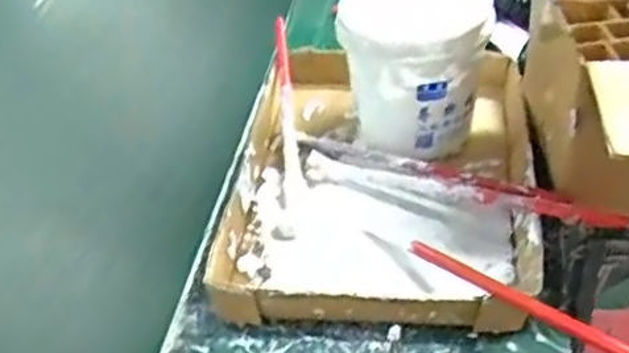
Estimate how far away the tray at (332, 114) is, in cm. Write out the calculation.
Opposite edges: (206, 258), (543, 258)
Physical size ≈ 28.5 cm
Size in pixels = 543 - 206 = 337 px
Focal length ≈ 730 px
Distance = focal length * physical size / size in pixels = 730 * 28.5 / 337 = 61.7 cm
